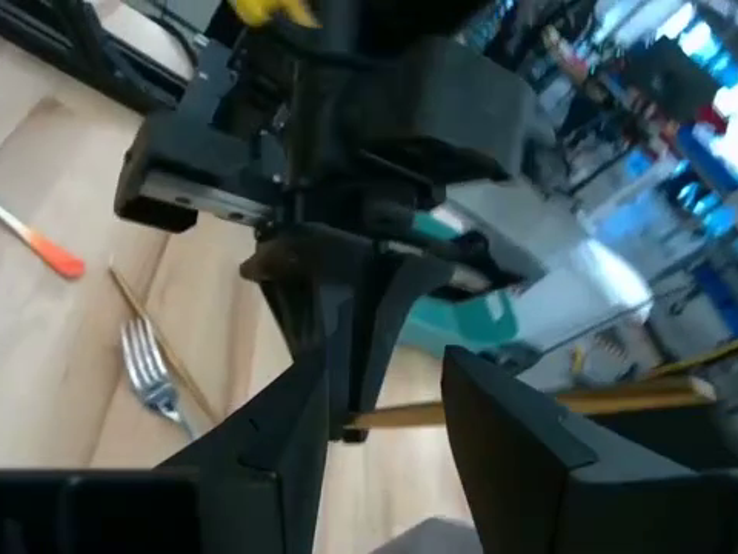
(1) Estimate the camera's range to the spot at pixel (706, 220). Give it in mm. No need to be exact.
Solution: Approx. 4024 mm.
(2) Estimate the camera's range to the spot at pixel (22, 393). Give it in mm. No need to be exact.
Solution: Approx. 277 mm.
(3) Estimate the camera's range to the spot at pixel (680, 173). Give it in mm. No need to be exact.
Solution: Approx. 4173 mm.
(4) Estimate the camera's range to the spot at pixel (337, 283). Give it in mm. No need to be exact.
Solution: Approx. 188 mm.
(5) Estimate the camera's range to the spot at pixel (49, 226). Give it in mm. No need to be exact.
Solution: Approx. 348 mm.
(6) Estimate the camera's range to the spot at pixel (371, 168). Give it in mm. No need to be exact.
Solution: Approx. 188 mm.
